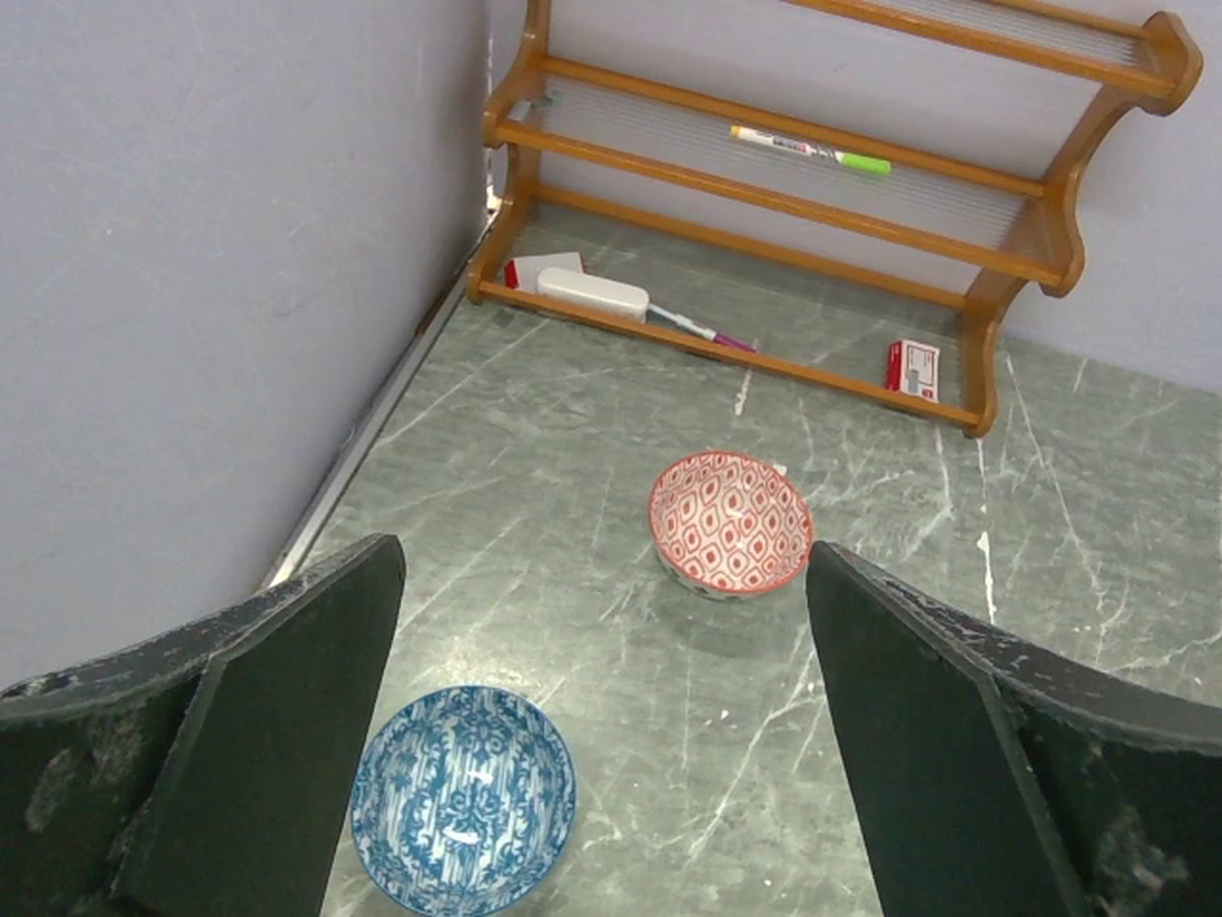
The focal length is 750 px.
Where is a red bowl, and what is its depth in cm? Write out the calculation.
Pixel: (732, 524)
Opposite edges: (655, 538), (807, 508)
Apparent size = sqrt((807 - 655)**2 + (538 - 508)**2) = 155 px
Actual size ~ 11.2 cm
Distance = focal length * actual size / apparent size = 750 * 11.2 / 155 = 54.2 cm
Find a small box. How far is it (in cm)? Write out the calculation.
Pixel: (913, 362)
Opposite edges: (887, 367), (939, 372)
Apparent size = sqrt((939 - 887)**2 + (372 - 367)**2) = 52 px
Actual size ~ 4.7 cm
Distance = focal length * actual size / apparent size = 750 * 4.7 / 52 = 67.8 cm
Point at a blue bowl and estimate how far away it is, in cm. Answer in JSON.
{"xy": [464, 793], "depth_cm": 44.1}
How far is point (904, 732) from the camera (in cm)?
9.7
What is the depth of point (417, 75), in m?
0.56
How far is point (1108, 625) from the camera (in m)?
0.58
